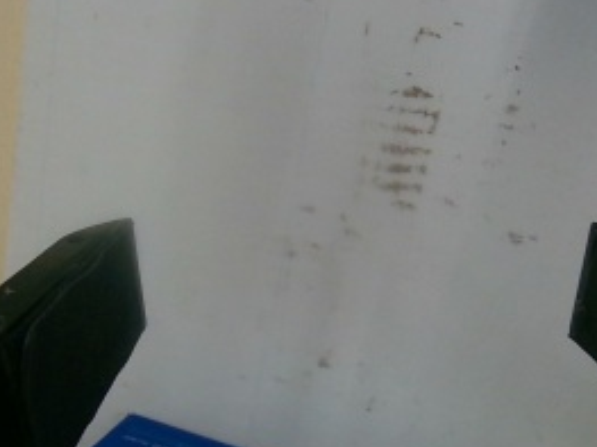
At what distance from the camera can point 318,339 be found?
1.059 ft

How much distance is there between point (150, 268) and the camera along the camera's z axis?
0.34 metres

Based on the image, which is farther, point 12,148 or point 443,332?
point 12,148

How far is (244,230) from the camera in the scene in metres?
0.32

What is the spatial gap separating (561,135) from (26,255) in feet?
1.20

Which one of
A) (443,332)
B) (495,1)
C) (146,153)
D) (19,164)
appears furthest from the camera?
(19,164)

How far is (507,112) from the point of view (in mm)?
279

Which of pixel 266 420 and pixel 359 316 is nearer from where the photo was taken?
pixel 359 316

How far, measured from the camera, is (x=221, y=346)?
0.34m

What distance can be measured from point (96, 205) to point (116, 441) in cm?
16.2

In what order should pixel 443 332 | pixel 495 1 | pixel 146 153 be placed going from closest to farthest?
pixel 495 1 → pixel 443 332 → pixel 146 153

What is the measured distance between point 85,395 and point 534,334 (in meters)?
0.28

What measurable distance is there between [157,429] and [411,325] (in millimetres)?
195

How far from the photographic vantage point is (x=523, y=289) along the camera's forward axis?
11.45 inches

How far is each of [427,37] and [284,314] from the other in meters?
0.19

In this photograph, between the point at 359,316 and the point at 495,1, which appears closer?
the point at 495,1

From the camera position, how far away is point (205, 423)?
0.35 meters

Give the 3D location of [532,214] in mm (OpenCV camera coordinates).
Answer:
(136, -5, 284)

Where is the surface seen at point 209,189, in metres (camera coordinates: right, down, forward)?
(-0.058, -0.022, 0.325)

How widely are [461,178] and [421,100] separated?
5.1 centimetres

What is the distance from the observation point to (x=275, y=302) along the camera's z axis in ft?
1.07

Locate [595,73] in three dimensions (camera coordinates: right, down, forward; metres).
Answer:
(0.164, -0.083, 0.267)

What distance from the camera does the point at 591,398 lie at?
292 mm
